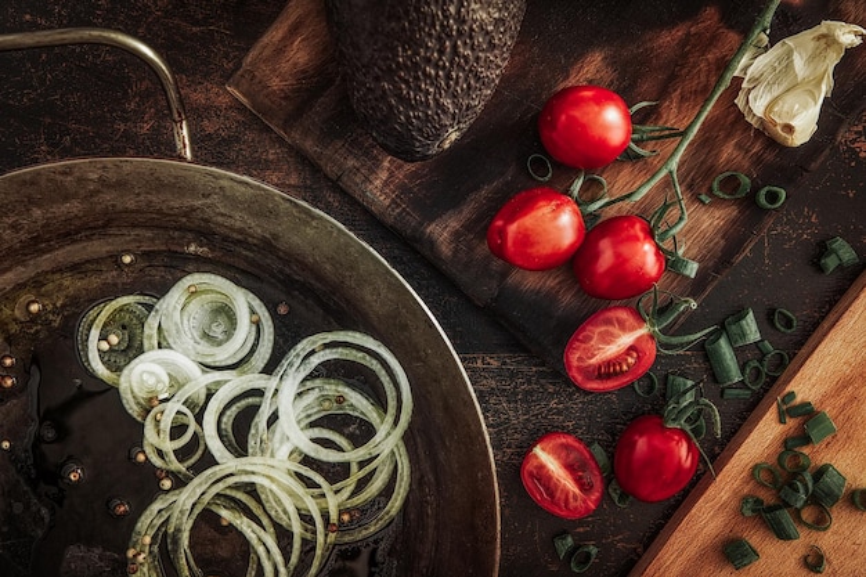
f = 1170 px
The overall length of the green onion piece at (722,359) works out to 2 centimetres.
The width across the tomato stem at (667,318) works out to 2 centimetres.
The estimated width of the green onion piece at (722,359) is 1 centimetre.
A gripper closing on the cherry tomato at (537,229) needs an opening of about 3 centimetres.
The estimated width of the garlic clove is 3 centimetres.
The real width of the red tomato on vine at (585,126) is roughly 3 centimetres.
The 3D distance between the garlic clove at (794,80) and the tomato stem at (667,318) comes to 9 centimetres.
